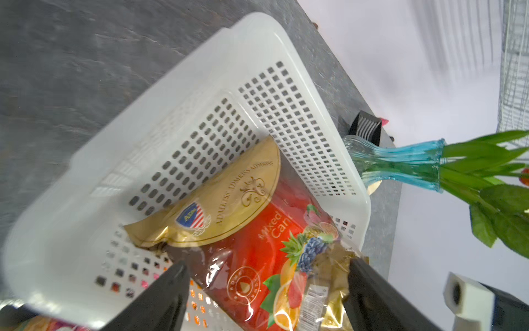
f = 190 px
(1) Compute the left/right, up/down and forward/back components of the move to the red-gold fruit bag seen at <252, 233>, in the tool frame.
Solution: Left: 0.014 m, down: 0.059 m, forward: 0.078 m
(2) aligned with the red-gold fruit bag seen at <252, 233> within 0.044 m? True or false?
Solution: False
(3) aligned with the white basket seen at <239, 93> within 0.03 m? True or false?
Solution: False
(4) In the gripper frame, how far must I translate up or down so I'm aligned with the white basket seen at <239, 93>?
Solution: Up: 0.053 m
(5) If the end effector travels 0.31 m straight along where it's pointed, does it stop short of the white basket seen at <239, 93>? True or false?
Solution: False
